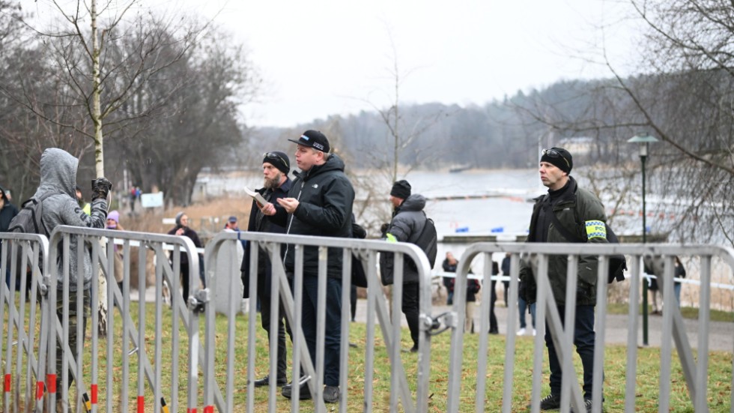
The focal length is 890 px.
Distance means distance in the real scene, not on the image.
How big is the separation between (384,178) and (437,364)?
63.8 ft

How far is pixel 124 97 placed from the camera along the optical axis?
11.0 m

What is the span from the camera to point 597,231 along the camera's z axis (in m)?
5.53

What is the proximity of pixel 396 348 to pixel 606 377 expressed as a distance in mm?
4978

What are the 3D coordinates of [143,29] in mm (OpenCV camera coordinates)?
(-2635, -2083, 10531)

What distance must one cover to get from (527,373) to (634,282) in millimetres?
5121

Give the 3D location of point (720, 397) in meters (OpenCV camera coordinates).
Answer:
(2.93, 1.58, 7.39)

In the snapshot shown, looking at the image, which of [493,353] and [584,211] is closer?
[584,211]

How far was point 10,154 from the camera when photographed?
20.2m

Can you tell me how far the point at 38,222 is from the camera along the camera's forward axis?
646 cm

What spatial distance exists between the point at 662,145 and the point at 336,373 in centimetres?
1391

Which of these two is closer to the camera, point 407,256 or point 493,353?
point 407,256

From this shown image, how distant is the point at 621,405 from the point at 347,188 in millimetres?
2701

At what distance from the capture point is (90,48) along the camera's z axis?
40.9 ft

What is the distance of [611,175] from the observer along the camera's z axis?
2333 cm

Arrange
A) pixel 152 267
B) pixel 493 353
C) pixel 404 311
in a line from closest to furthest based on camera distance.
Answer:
pixel 404 311, pixel 493 353, pixel 152 267

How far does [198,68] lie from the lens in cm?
3822

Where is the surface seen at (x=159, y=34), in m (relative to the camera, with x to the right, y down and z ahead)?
(-2.38, -1.97, 10.29)

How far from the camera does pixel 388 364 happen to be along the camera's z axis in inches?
332

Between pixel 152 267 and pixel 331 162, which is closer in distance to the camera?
pixel 331 162

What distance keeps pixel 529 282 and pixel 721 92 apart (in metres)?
10.9

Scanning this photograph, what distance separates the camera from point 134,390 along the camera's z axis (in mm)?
7332

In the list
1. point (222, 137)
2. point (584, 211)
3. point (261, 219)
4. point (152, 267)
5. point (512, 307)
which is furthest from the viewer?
point (222, 137)
